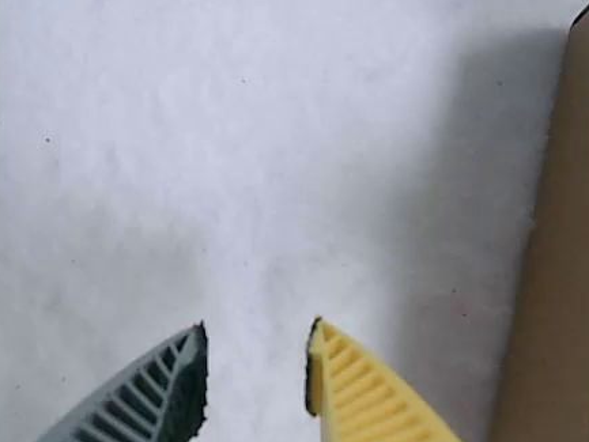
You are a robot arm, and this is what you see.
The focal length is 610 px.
In this picture, how far from the camera is the box wall at pixel (561, 291)?
A) 23 centimeters B) 16 centimeters
-> B)
In this picture, how far from the camera is the point at (328, 269)?
A) 31 centimeters B) 18 centimeters
-> B)
In this picture, how far from the camera is the point at (143, 181)?
A) 11 centimeters B) 18 centimeters
-> B)
In this picture, how far from the camera is the point at (459, 26)?
A) 7 centimeters B) 12 centimeters C) 5 centimeters D) 20 centimeters
-> D)
In this picture, how far from the camera is the point at (367, 405)?
A) 2 centimeters B) 10 centimeters C) 1 centimeter D) 5 centimeters
-> B)
In this picture, how far from the camera is the point at (456, 327)?
A) 11 centimeters B) 5 centimeters C) 18 centimeters D) 7 centimeters
-> C)
Compute the depth of the point at (435, 362) in camera coordinates.
A) 17 centimeters B) 25 centimeters
-> A)
Camera-to-point at (427, 56) range?
A) 11 centimeters B) 20 centimeters
-> B)
